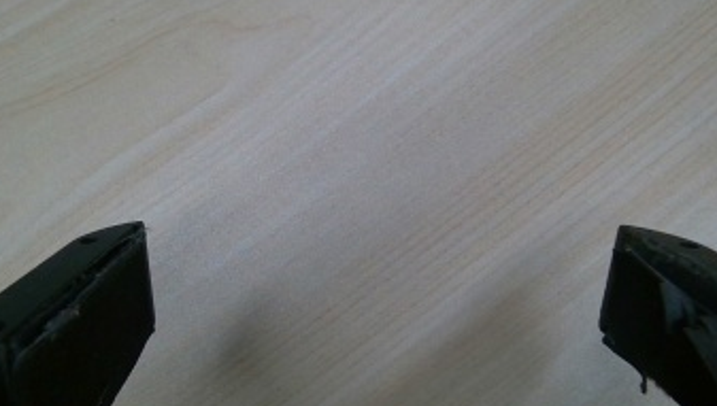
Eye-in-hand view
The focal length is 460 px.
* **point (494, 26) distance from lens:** 14.3 cm
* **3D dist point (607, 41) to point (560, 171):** 4.5 cm
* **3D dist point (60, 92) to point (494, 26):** 13.6 cm
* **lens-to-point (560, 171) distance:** 12.7 cm
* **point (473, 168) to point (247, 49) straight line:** 7.7 cm
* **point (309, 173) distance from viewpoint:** 12.9 cm
